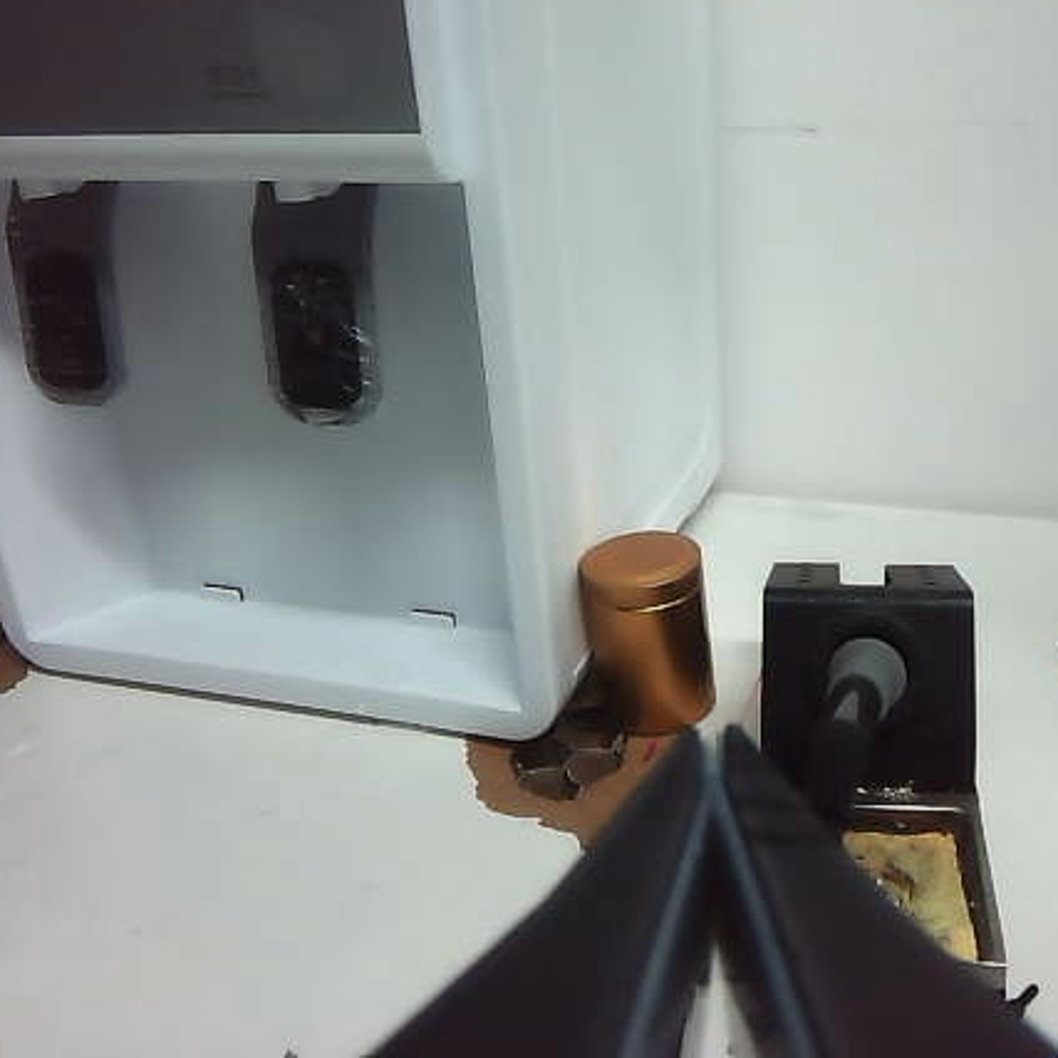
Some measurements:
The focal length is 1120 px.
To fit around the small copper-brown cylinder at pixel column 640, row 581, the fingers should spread 0.045 m.
